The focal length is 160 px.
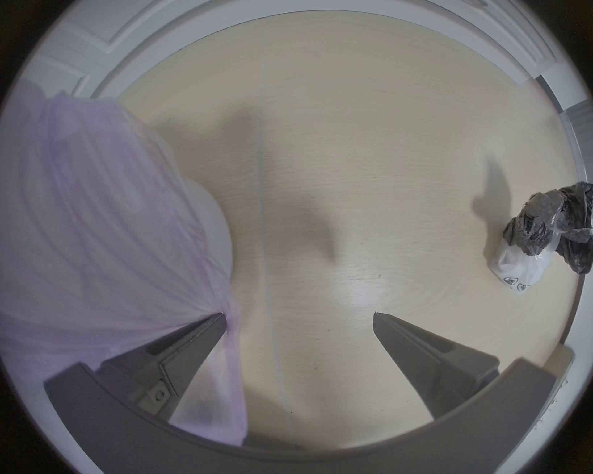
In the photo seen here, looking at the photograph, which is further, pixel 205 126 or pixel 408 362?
pixel 205 126

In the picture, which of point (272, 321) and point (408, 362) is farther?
point (272, 321)

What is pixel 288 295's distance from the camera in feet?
0.554

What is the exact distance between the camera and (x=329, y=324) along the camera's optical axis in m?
0.164

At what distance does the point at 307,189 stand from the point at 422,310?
7.57 inches

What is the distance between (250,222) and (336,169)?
10.8cm

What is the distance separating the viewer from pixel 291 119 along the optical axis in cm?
15.8

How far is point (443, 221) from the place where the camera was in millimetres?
142

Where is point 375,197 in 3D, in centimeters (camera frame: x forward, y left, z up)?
(15.3, -8.2, 4.1)

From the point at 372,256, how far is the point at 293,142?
0.148 meters

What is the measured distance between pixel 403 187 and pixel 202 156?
0.789 ft

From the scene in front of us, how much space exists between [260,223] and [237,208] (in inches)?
1.26

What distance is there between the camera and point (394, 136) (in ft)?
0.474

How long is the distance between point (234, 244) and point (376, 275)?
159 mm

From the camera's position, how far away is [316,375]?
167mm

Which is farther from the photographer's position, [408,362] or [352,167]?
[352,167]

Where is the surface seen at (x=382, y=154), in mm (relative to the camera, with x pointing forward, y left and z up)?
(148, -93, 89)

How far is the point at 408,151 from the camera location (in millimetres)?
144

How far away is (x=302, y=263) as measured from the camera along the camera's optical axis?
165mm

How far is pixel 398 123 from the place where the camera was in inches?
5.60

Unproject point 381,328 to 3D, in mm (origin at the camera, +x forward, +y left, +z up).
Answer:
(78, -49, -53)
